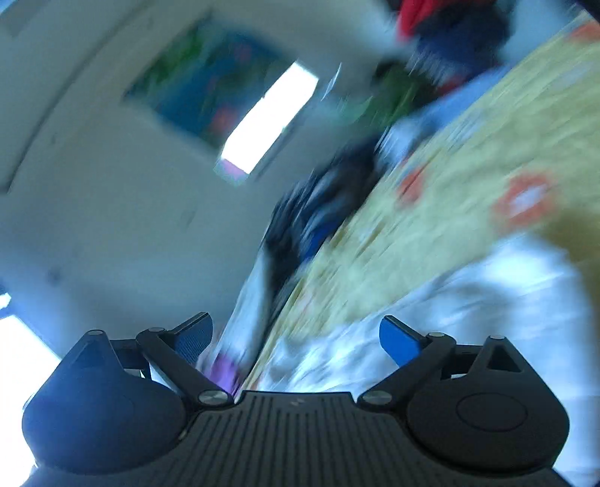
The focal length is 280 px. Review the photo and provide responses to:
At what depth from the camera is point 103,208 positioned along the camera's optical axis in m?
1.885

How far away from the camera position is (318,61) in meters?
2.117

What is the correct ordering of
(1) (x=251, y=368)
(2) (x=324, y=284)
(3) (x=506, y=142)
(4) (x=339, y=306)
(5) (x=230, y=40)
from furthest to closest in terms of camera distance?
1. (5) (x=230, y=40)
2. (1) (x=251, y=368)
3. (2) (x=324, y=284)
4. (4) (x=339, y=306)
5. (3) (x=506, y=142)

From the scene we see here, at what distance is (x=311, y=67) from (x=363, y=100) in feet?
2.344

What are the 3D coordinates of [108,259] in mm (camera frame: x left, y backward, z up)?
(1546, -1919, -61)

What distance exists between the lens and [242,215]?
2140 millimetres

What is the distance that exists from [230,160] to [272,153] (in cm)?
33.8

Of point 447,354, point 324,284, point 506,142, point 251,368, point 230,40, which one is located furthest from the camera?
point 230,40

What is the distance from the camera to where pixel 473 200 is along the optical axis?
0.349 meters

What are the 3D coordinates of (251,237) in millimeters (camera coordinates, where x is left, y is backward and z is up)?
(349, -2167, 109)

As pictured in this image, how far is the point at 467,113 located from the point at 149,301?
90.73 inches

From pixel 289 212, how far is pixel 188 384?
1.025 metres

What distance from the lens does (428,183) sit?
1.624 feet

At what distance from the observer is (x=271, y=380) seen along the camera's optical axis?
1.643 feet

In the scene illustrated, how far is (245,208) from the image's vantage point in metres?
2.141

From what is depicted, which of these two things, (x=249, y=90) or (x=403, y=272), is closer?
(x=403, y=272)

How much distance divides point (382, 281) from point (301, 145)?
1939mm

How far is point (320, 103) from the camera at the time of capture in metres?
2.161

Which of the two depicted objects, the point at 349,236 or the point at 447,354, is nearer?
the point at 447,354

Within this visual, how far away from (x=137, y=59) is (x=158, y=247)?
179.3cm

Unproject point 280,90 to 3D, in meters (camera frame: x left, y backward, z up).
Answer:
(0.135, -2.118, 1.388)

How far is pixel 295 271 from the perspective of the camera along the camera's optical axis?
1040mm

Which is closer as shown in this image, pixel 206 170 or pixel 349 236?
pixel 349 236
